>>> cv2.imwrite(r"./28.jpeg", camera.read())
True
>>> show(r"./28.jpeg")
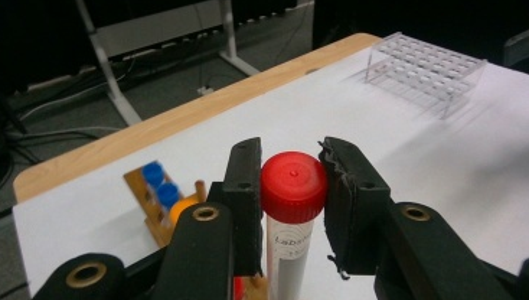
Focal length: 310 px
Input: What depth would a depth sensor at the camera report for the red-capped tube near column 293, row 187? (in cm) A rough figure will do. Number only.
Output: 9
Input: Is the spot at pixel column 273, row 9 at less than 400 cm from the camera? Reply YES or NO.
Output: YES
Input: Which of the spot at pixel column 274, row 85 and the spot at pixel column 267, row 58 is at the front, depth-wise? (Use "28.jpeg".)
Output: spot at pixel column 274, row 85
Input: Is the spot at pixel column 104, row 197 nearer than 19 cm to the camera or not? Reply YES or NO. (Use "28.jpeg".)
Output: NO
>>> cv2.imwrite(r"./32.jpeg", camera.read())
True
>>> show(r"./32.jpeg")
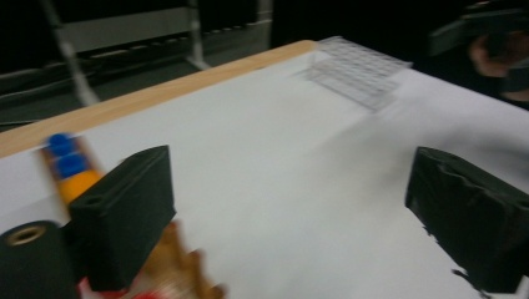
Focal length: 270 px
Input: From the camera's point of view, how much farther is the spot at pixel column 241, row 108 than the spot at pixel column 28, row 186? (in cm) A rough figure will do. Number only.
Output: 15
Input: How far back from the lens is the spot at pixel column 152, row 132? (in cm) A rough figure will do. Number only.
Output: 39
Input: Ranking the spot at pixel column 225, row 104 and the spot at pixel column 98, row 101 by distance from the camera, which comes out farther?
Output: spot at pixel column 98, row 101
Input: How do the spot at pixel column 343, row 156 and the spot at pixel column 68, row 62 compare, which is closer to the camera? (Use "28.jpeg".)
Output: spot at pixel column 343, row 156
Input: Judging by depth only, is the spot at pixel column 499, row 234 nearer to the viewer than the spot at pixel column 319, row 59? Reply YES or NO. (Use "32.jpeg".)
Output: YES
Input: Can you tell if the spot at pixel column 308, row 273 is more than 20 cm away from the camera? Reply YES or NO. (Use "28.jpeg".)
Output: YES
